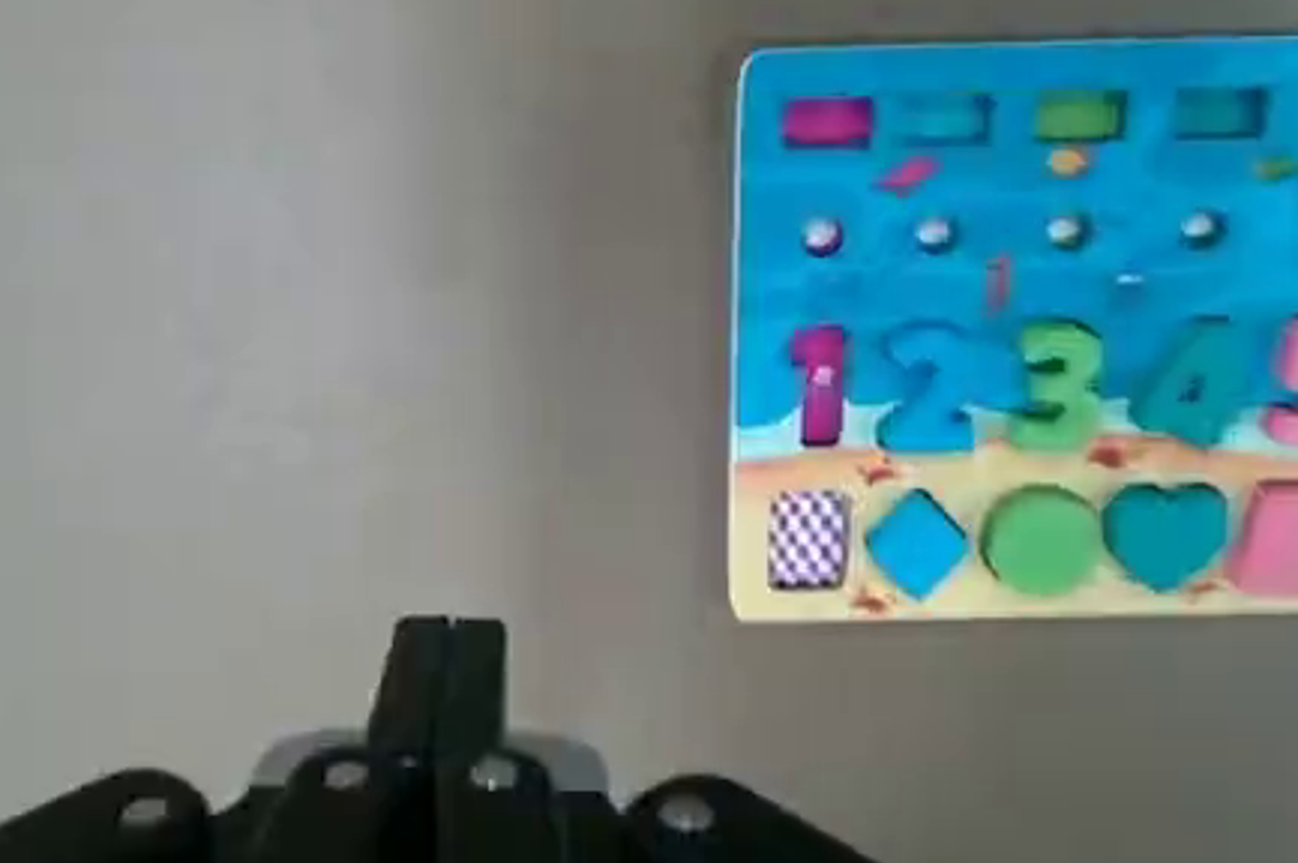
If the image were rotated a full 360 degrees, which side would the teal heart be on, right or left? right
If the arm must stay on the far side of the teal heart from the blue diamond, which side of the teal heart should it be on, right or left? right
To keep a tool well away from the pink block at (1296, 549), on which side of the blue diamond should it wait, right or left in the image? left
